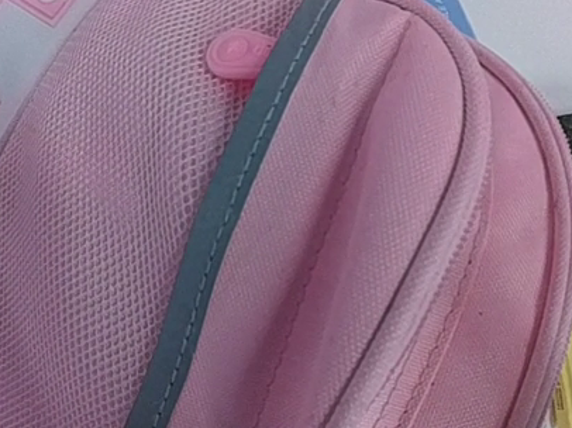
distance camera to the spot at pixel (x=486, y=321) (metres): 0.108
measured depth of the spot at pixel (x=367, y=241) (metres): 0.093
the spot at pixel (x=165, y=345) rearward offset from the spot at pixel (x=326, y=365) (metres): 0.027
